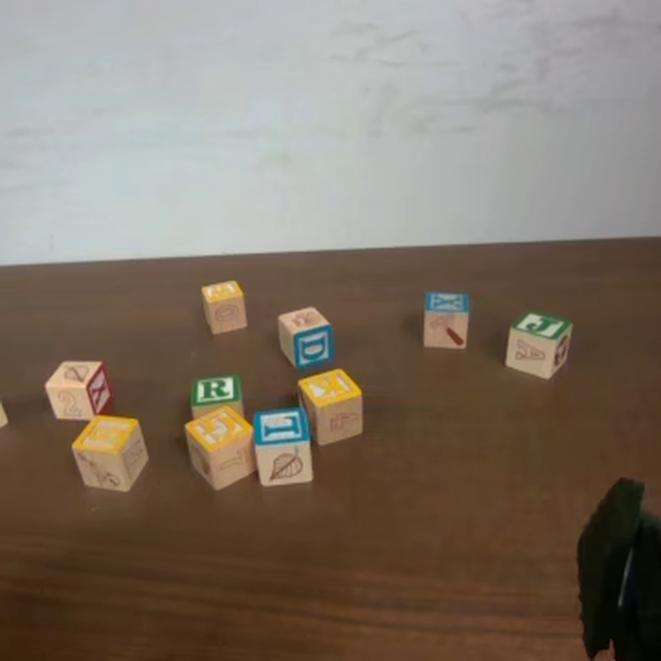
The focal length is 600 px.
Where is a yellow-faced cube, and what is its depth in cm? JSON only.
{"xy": [221, 450], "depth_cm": 33.2}
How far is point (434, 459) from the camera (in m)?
0.343
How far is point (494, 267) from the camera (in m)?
0.544
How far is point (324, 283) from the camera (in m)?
0.554
